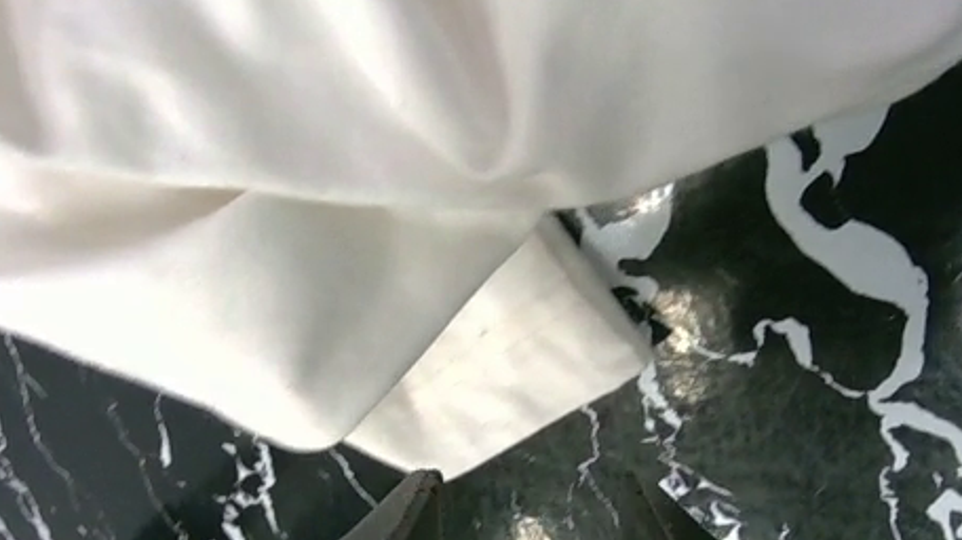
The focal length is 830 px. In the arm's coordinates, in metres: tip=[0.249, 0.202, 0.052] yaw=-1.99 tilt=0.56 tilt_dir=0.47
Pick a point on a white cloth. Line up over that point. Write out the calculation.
White cloth: at (214, 133)
Going straight down, the gripper lands at: (604, 400)
Offset right in the image ≈ -0.041 m
Offset up in the image ≈ 0.064 m
Image right, in the arm's axes = (cos(yaw), sin(yaw)) = (cos(-1.99), sin(-1.99)) = (-0.407, -0.913)
Image up, in the arm's axes = (-sin(yaw), cos(yaw)) = (0.913, -0.407)
Move = offset right × image right + offset up × image up = -0.041 × (-0.407, -0.913) + 0.064 × (0.913, -0.407) = (0.075, 0.011) m
New position = tip + move = (0.249, 0.202) + (0.075, 0.011) = (0.324, 0.213) m
Distance to move = √(0.075² + 0.011²) = 0.076 m
Lined up before moving (within 0.02 m)? 0.076 ≥ 0.02, so no
